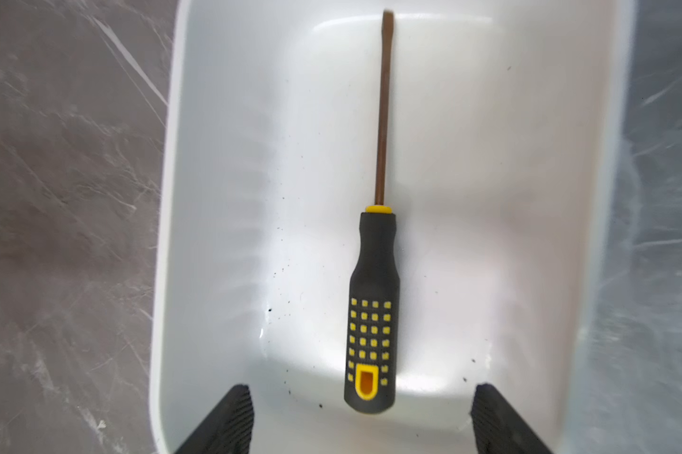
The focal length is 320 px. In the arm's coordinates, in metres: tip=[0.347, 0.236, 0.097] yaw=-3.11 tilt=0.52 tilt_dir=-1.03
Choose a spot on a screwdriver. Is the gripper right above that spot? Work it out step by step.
Screwdriver: at (371, 343)
Spot straight below the gripper: (402, 330)
Error right in the image ≈ -0.013 m
Error up in the image ≈ -0.004 m
Image right, in the arm's axes = (cos(yaw), sin(yaw)) = (cos(-3.11), sin(-3.11)) = (-1.000, -0.032)
Image up, in the arm's axes = (-sin(yaw), cos(yaw)) = (0.032, -1.000)
Move = error right · image right + error up · image up = -0.013 · (-1.000, -0.032) + (-0.004) · (0.032, -1.000) = (0.013, 0.004) m
Target = tip + move = (0.347, 0.236) + (0.013, 0.004) = (0.360, 0.240) m
Distance to move = √(0.013² + 0.004²) = 0.014 m
Lined up (within 0.02 m)? 0.014 < 0.02, so yes
